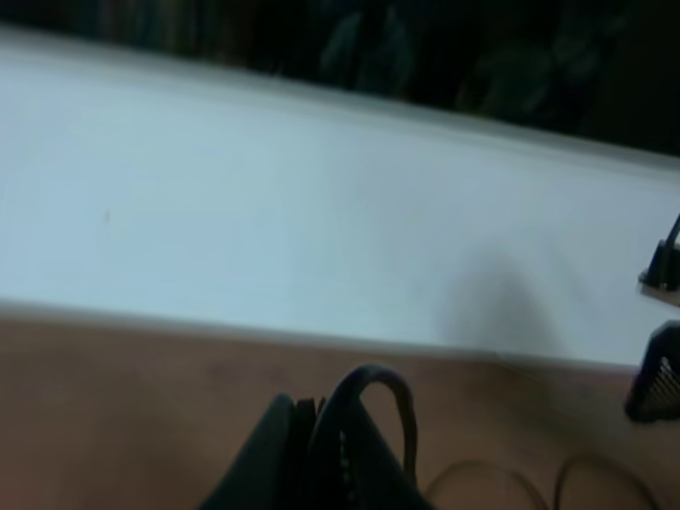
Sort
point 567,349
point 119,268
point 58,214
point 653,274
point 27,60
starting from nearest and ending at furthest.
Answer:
point 653,274
point 27,60
point 58,214
point 119,268
point 567,349

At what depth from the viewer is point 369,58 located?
608 millimetres

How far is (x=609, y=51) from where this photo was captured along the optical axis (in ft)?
2.10

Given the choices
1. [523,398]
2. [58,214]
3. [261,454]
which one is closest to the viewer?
[261,454]

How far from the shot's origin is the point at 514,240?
0.72m

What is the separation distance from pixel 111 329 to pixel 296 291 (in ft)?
0.93

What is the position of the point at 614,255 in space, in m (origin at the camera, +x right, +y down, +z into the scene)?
(0.444, 0.001, 0.766)

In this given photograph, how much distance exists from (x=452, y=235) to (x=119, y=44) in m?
0.53

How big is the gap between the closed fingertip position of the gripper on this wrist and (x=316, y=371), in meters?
0.61

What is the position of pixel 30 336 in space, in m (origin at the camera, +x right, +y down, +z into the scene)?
(-0.432, 0.114, 0.615)

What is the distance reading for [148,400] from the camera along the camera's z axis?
0.57 metres

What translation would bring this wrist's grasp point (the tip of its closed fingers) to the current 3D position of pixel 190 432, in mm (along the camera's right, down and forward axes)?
(-177, 183, 455)

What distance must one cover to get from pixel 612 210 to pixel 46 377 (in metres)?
0.84

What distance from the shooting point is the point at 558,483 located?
24.41 inches

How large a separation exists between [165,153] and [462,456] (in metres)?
0.56

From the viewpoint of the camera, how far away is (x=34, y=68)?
52.5cm

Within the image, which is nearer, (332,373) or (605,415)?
(332,373)

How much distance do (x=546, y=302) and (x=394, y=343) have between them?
0.27 metres

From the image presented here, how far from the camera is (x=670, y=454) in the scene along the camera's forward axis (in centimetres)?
72.1

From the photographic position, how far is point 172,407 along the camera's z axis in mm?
575

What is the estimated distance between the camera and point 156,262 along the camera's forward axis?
66.9 cm

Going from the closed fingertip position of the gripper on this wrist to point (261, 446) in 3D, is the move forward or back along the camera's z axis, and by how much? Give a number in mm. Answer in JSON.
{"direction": "back", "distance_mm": 25}

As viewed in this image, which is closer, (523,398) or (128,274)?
(128,274)

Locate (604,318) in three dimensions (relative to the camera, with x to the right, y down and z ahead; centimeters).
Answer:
(46.5, 11.1, 83.2)

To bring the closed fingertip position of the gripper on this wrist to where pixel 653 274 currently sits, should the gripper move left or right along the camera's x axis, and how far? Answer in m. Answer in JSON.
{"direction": "right", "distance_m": 0.279}

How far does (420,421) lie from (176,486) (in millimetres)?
335

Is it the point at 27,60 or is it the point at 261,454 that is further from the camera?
the point at 27,60
